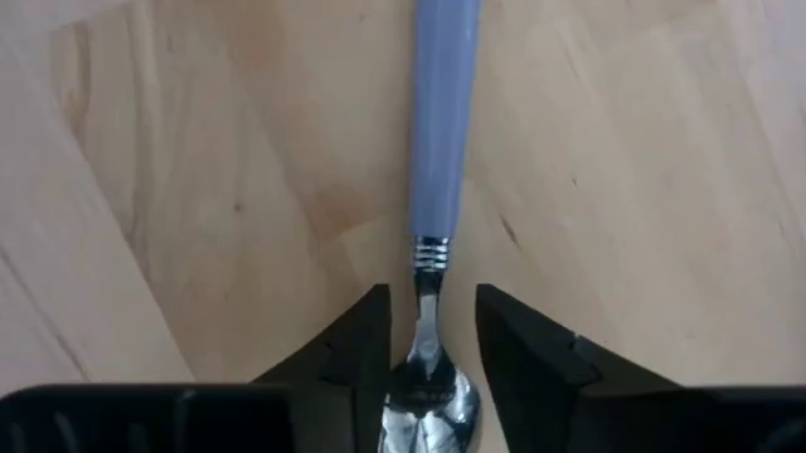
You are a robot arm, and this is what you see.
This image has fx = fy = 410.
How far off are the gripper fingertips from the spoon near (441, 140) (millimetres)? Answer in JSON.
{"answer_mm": 42}
